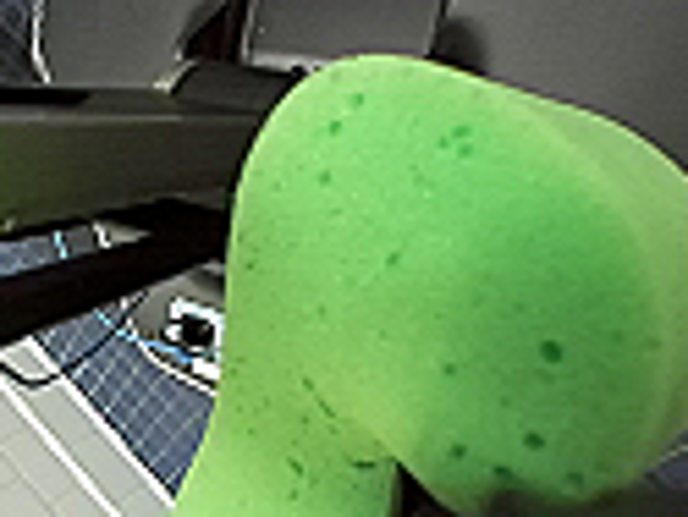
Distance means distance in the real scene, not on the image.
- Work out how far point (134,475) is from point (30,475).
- approximately 6.9 inches
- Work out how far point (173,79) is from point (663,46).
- approximately 13.2 inches
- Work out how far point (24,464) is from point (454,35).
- approximately 37.3 inches
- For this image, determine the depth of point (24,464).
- approximately 32.7 inches
